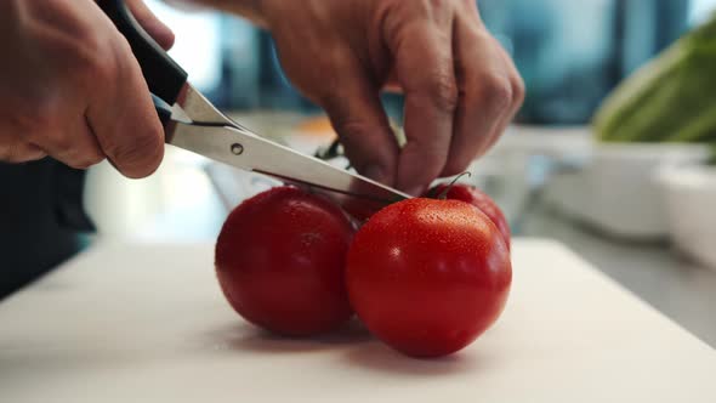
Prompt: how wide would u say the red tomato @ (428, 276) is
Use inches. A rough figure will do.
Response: 3

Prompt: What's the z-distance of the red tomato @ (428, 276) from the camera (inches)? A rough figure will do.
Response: 18

